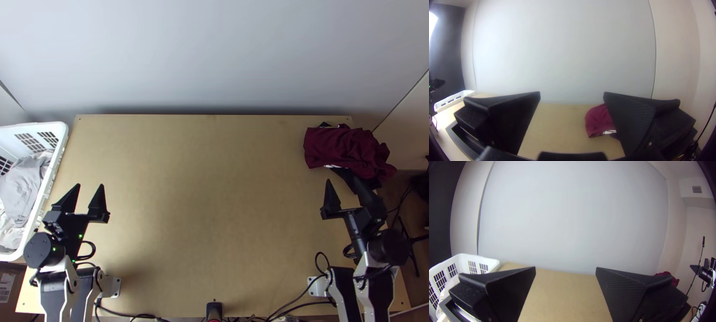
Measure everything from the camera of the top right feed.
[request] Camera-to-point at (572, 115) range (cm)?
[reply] 46.8cm
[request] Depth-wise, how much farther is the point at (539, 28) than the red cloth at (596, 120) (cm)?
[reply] 31.9cm
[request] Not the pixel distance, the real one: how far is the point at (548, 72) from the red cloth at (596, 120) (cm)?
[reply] 46.2cm
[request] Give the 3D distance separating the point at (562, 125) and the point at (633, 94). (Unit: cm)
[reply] 55.6cm
